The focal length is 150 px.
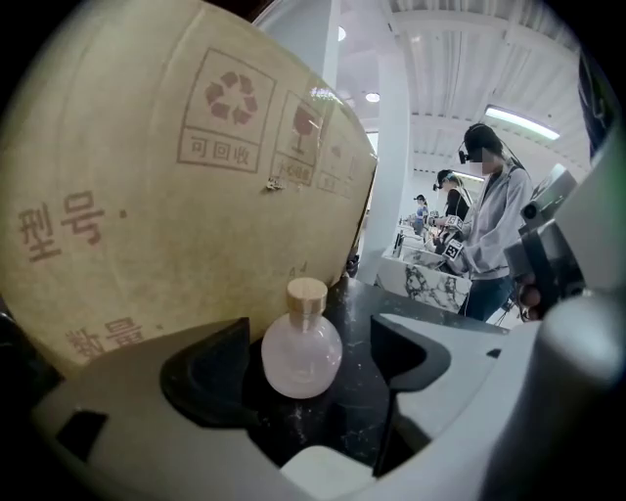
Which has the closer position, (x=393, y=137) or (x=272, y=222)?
(x=272, y=222)

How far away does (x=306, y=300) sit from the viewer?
0.318 ft

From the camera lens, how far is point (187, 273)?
0.265 feet

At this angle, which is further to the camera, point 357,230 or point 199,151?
point 357,230

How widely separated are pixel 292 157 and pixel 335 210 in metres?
0.12

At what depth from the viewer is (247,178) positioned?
0.09 meters

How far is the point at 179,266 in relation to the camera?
75 mm

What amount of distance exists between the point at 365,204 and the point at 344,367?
13.81 inches

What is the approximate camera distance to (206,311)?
10.0cm

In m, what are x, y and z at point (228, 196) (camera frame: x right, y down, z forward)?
(-0.056, -0.035, 0.087)

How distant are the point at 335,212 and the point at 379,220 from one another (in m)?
1.13

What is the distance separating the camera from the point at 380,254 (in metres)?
1.29

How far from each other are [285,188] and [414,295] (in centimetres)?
79.9

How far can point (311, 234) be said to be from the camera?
0.19 metres

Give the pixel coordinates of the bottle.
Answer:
[302,349]

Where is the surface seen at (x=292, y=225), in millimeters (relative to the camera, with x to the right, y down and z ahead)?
(-21, -24, 151)

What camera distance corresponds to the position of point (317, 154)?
136mm

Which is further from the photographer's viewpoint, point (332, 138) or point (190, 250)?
point (332, 138)
